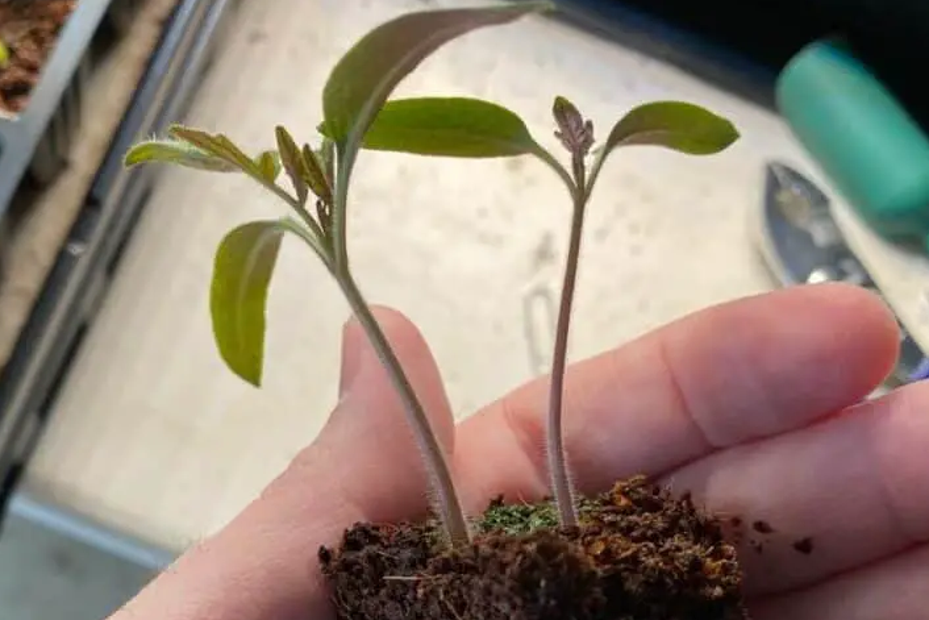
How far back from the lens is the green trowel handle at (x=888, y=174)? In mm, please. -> 439 mm from the camera.
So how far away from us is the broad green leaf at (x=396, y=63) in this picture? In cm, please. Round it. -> Somewhere near 29 cm.
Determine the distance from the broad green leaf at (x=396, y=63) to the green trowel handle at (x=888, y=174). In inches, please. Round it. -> About 7 in.
